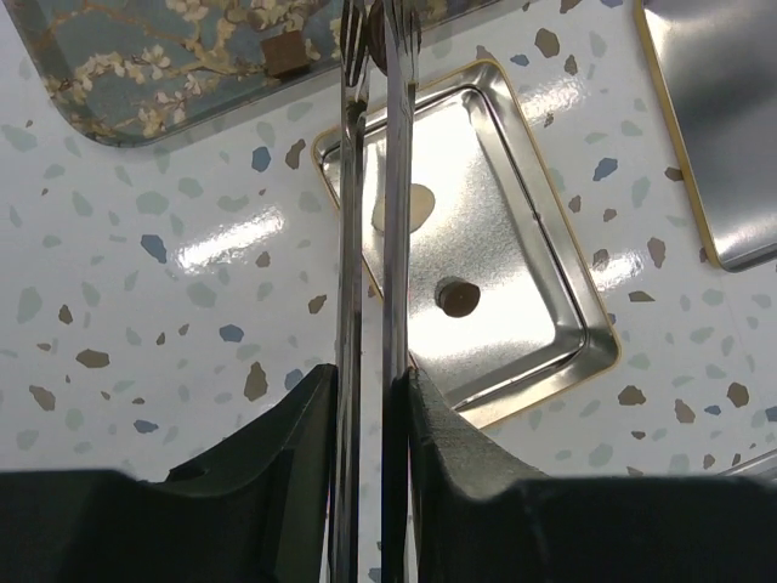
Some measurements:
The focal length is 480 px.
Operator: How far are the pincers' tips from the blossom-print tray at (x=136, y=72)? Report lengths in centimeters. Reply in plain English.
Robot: Distance from the claw tips to the blossom-print tray at (x=136, y=72) is estimated at 26.1 cm.
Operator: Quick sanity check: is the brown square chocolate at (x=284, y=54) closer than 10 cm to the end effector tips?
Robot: No
